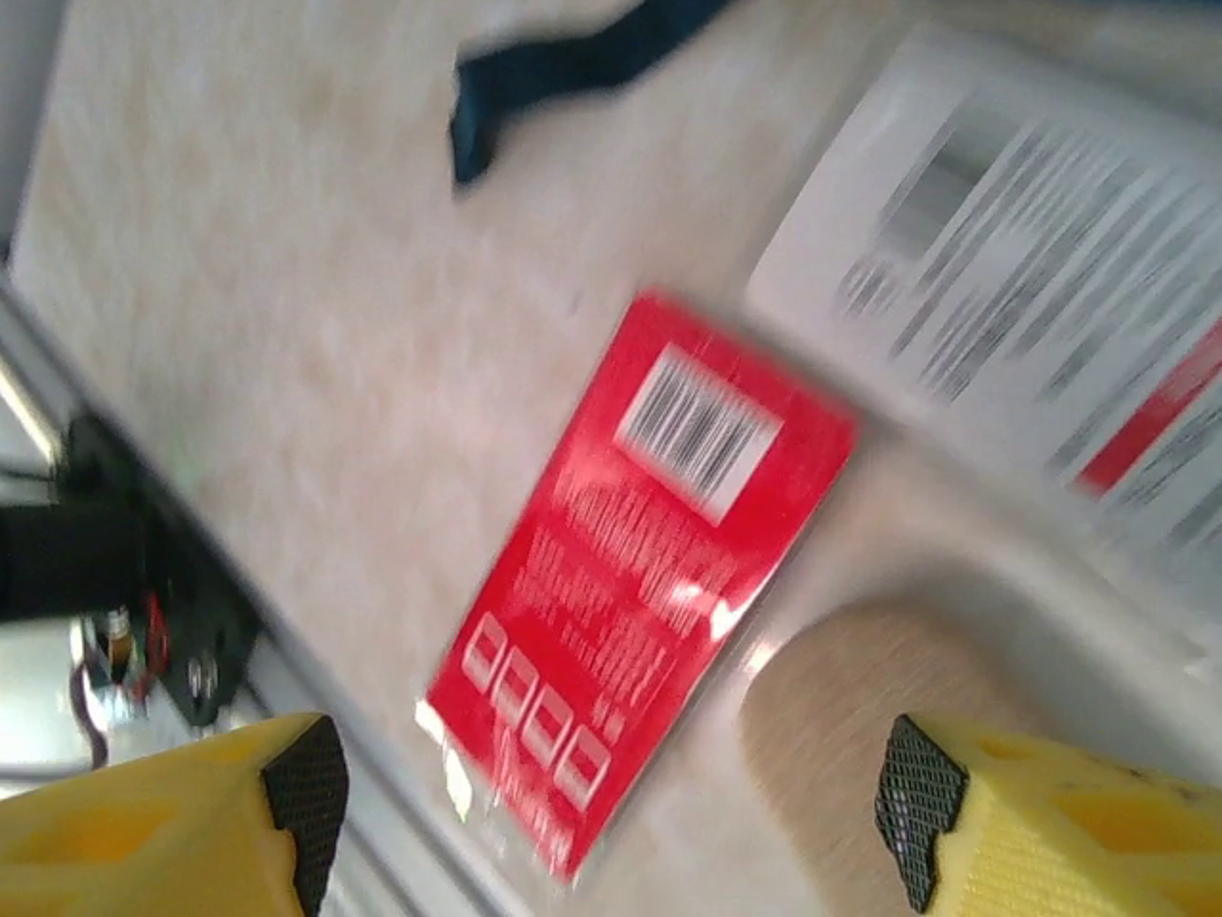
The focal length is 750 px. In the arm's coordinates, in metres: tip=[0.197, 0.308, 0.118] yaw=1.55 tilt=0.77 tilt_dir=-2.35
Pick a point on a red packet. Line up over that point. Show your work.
Red packet: pixel (642, 574)
Going straight down, the gripper lands at: (839, 642)
Offset right in the image ≈ -0.057 m
Offset up in the image ≈ 0.011 m
Image right, in the arm's axes = (cos(yaw), sin(yaw)) = (cos(1.55), sin(1.55)) = (0.021, 1.000)
Image up, in the arm's axes = (-sin(yaw), cos(yaw)) = (-1.000, 0.021)
Move = offset right × image right + offset up × image up = -0.057 × (0.021, 1.000) + 0.011 × (-1.000, 0.021) = (-0.012, -0.057) m
Target = tip + move = (0.197, 0.308) + (-0.012, -0.057) = (0.185, 0.251) m
Length of the move = √((-0.012)² + (-0.057)²) = 0.058 m
Lined up to begin with (within 0.02 m)? 0.058 ≥ 0.02, so no
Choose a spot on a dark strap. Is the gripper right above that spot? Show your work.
Dark strap: pixel (573, 67)
Going straight down, the gripper lands at: (839, 642)
Offset right in the image ≈ -0.079 m
Offset up in the image ≈ 0.159 m
Image right, in the arm's axes = (cos(yaw), sin(yaw)) = (cos(1.55), sin(1.55)) = (0.021, 1.000)
Image up, in the arm's axes = (-sin(yaw), cos(yaw)) = (-1.000, 0.021)
Move = offset right × image right + offset up × image up = -0.079 × (0.021, 1.000) + 0.159 × (-1.000, 0.021) = (-0.161, -0.076) m
Target = tip + move = (0.197, 0.308) + (-0.161, -0.076) = (0.036, 0.232) m
Length of the move = √((-0.161)² + (-0.076)²) = 0.178 m
Lined up (within 0.02 m)? 0.178 ≥ 0.02, so no
